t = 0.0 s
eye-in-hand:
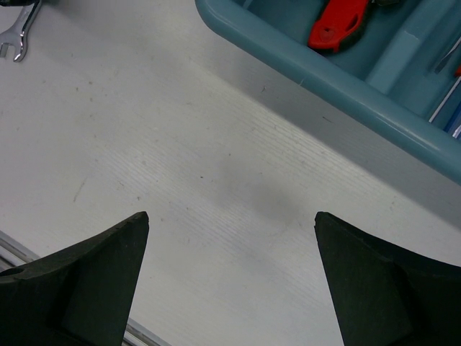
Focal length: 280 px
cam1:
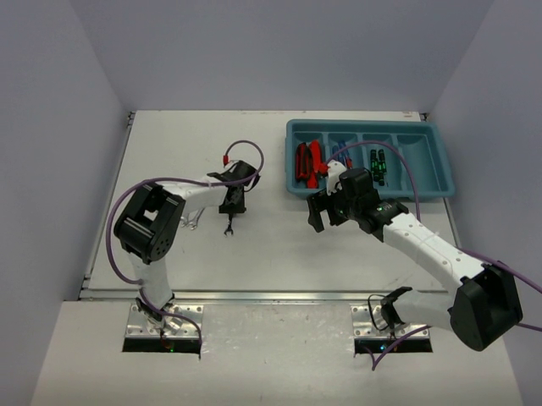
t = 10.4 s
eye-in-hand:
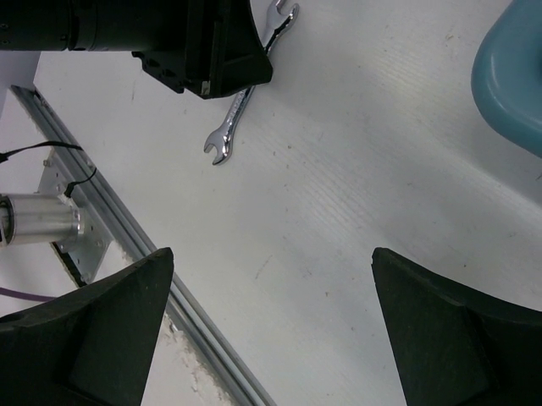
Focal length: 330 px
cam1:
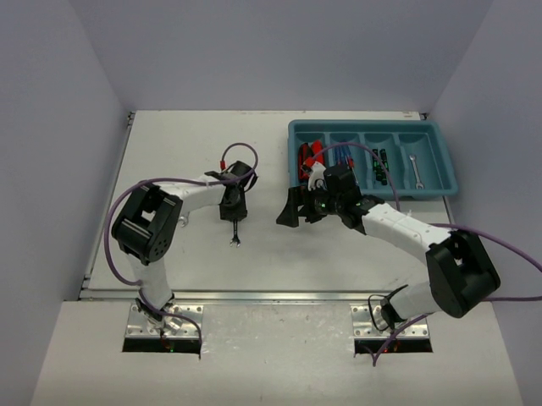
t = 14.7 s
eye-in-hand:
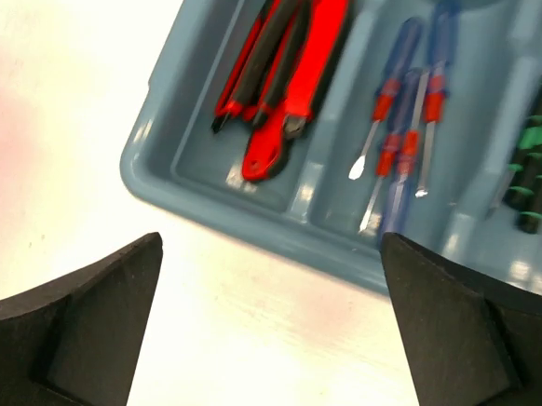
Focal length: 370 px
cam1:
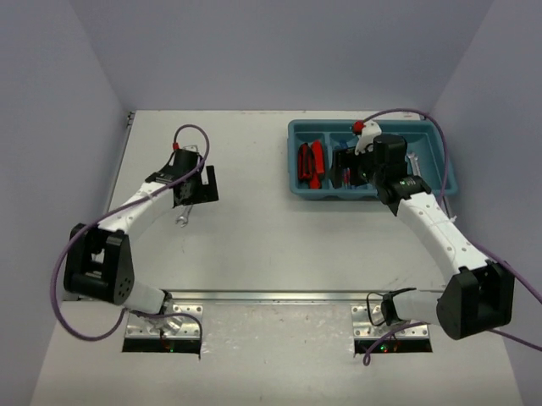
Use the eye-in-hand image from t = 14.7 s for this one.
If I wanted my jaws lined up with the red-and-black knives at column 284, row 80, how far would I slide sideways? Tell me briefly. Best guess: 0.012 metres right.
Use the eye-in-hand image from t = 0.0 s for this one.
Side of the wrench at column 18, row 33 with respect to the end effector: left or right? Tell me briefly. Left for the wrench at column 18, row 33.
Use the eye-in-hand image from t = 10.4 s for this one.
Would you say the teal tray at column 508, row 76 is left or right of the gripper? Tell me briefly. Easy: right.
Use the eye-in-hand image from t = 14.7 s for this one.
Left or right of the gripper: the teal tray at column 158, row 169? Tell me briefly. The answer is left.
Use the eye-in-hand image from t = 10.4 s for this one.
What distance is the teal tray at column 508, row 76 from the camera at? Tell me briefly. It's 0.118 metres away.
